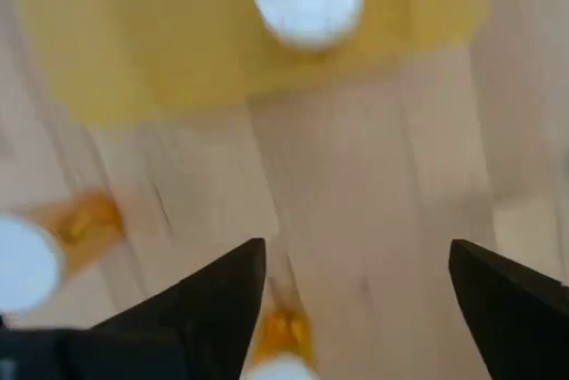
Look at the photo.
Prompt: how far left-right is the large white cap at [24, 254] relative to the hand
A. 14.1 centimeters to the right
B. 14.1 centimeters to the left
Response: B.

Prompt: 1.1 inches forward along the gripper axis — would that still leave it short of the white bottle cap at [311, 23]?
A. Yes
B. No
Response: A.

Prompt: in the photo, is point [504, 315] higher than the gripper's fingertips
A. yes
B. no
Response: B.

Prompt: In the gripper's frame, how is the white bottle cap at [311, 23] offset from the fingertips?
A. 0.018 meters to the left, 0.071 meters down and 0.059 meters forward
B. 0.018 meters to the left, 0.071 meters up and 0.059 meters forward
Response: B.

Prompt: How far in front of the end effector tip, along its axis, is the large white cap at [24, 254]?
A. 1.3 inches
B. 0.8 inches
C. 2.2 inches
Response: A.

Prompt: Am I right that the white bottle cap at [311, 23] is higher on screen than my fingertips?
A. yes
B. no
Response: A.

